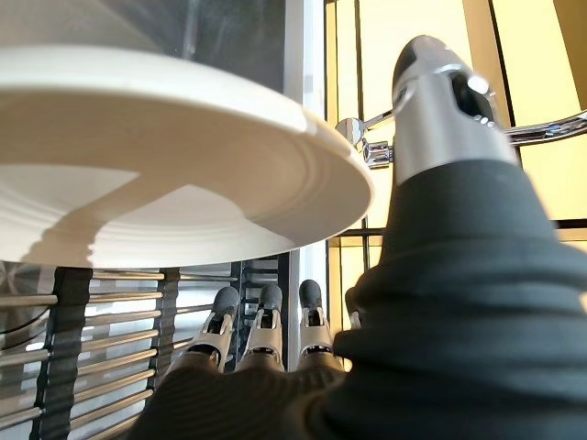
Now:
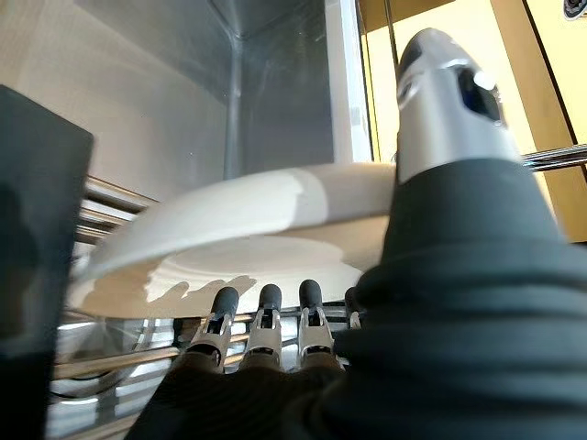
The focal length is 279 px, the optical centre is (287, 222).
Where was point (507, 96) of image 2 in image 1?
hidden
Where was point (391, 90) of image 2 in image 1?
[354, 64]
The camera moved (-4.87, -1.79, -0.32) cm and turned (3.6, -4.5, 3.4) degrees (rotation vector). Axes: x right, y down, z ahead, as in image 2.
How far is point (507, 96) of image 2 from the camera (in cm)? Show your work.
Match in image 1: hidden, so can't triangulate
Estimated depth ≈ 45.5 cm
